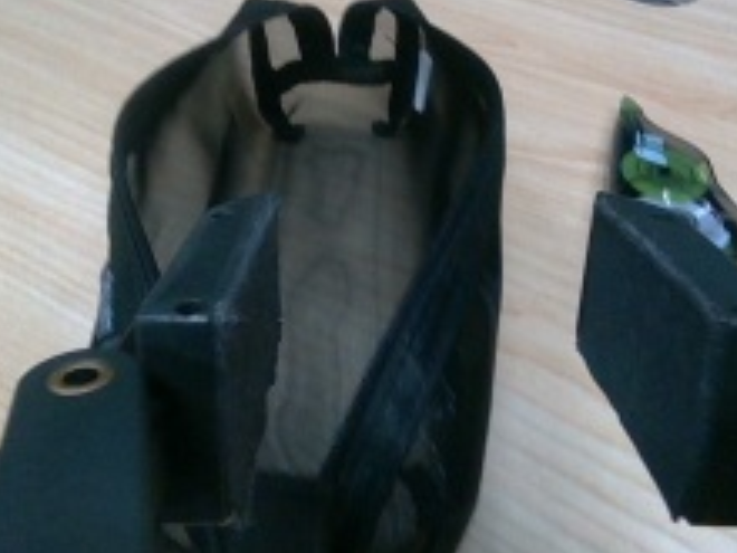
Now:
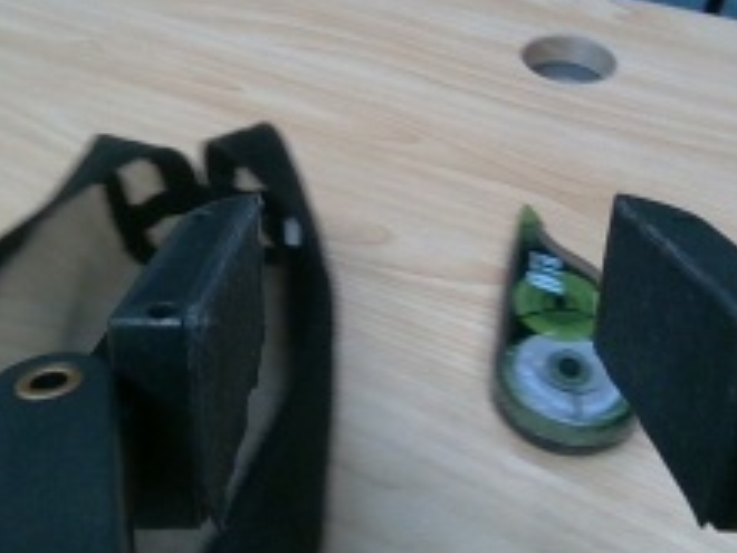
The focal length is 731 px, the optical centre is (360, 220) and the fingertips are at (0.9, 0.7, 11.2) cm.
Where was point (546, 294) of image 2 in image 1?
[652, 165]
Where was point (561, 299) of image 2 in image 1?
[665, 170]
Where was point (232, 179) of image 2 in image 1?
[368, 45]
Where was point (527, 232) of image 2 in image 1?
[629, 118]
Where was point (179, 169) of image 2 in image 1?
[318, 32]
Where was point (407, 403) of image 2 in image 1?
[523, 251]
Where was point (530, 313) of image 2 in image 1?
[639, 177]
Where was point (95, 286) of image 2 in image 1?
[237, 139]
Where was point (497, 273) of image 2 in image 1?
[598, 154]
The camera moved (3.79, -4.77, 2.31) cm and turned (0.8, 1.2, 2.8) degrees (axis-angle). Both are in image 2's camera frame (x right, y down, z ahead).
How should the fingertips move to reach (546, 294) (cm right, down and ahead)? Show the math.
Same point in image 1: (652, 165)
Lens distortion: small
With the camera's turn undone = (652, 165) rotated by (-0.8, -1.2, -2.8) degrees = (631, 162)
Shift in y = 162 - 294 = -132 px
Pixels from centre = 162 - 220 = -58 px
Depth = (focal length * move down - pixels from centre * move ahead) / shift = (731 * (-4.77) - (-58) * 2.31) / (-132) = (-3486.87 - (-133.98)) / (-132) = -3352.89 / (-132) = 25.4 cm
Right of the camera = (x - centre x) * depth / focal length = (546 - 360) * 25.4 / 731 = 6.5 cm
Down from the camera = (y - centre y) * depth / focal length = (294 - 220) * 25.4 / 731 = 2.6 cm
From the fingertips = (right, down, depth) - fingertips = (6.5, 2.6, 25.4) - (0.9, 0.7, 11.2) = (5.6, 1.9, 14.2) cm
If I closed now, would that point be between the fingertips? no
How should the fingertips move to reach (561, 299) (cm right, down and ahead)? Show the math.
Same point in image 1: (665, 170)
Lens distortion: small
With the camera's turn undone = (665, 170) rotated by (-0.8, -1.2, -2.8) degrees = (644, 166)
Shift in y = 166 - 299 = -133 px
Pixels from centre = 166 - 220 = -54 px
Depth = (focal length * move down - pixels from centre * move ahead) / shift = (731 * (-4.77) - (-54) * 2.31) / (-133) = (-3486.87 - (-124.74)) / (-133) = -3362.13 / (-133) = 25.3 cm
Right of the camera = (x - centre x) * depth / focal length = (561 - 360) * 25.3 / 731 = 7.0 cm
Down from the camera = (y - centre y) * depth / focal length = (299 - 220) * 25.3 / 731 = 2.7 cm
From the fingertips = (right, down, depth) - fingertips = (7.0, 2.7, 25.3) - (0.9, 0.7, 11.2) = (6.1, 2.0, 14.1) cm
If I closed now, would that point be between the fingertips? no
